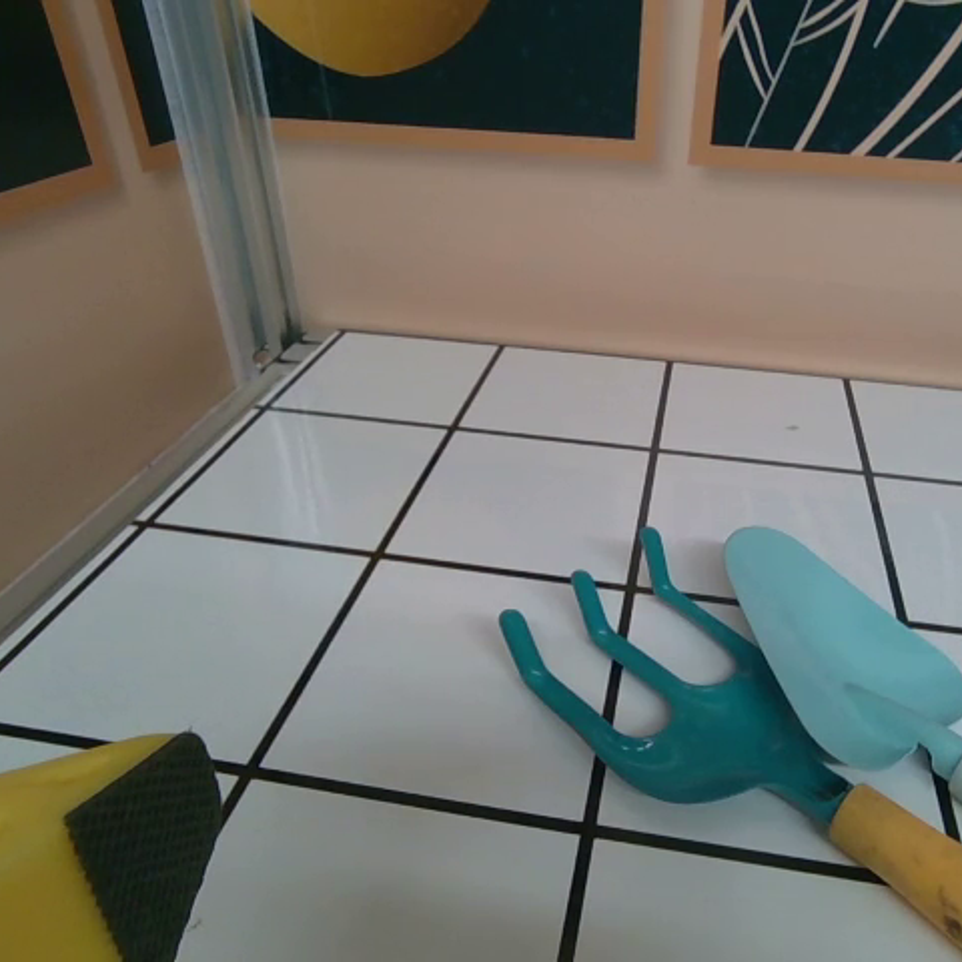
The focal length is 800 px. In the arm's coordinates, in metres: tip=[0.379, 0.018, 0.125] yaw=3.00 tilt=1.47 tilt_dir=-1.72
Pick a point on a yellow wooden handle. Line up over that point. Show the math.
Yellow wooden handle: at (932, 870)
Where the gripper would land: below the image
Error right in the image ≈ 0.086 m
Error up in the image ≈ 0.051 m
Image right, in the arm's axes = (cos(yaw), sin(yaw)) = (cos(3.00), sin(3.00)) = (-0.990, 0.141)
Image up, in the arm's axes = (-sin(yaw), cos(yaw)) = (-0.141, -0.990)
Move = error right × image right + error up × image up = 0.086 × (-0.990, 0.141) + 0.051 × (-0.141, -0.990) = (-0.092, -0.038) m
New position = tip + move = (0.379, 0.018) + (-0.092, -0.038) = (0.287, -0.020) m
Distance to move = √((-0.092)² + (-0.038)²) = 0.100 m
Lined up to begin with (within 0.02 m)? 0.100 ≥ 0.02, so no
